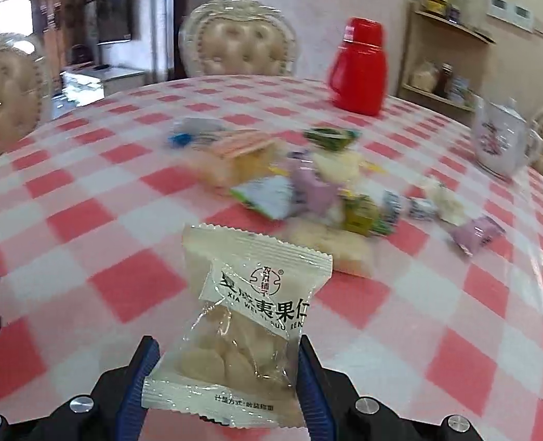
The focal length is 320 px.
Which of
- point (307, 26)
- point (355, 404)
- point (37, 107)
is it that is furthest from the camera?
point (307, 26)

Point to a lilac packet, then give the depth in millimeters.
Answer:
[478,234], 307 millimeters

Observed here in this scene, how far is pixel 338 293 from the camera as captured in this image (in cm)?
23.1

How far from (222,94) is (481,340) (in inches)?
27.54

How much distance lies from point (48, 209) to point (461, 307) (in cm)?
40.9

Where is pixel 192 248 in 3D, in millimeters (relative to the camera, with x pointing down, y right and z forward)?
(11, -31, 124)

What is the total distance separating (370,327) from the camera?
20.8cm

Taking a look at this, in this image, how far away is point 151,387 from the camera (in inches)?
3.36

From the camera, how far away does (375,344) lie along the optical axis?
0.642ft

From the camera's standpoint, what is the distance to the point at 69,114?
1.852 ft

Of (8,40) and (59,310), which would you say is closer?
(59,310)

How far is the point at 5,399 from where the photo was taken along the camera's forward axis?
4.54 inches

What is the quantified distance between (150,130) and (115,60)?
3825 millimetres

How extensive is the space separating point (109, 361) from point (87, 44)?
522.8 centimetres

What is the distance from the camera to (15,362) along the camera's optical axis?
13.7 centimetres

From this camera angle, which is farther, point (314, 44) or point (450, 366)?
point (314, 44)

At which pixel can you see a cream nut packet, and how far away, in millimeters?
(250,315), 113 millimeters

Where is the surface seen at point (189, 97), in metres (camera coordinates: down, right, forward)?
(-0.280, -0.174, 0.667)

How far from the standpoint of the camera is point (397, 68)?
1231 mm
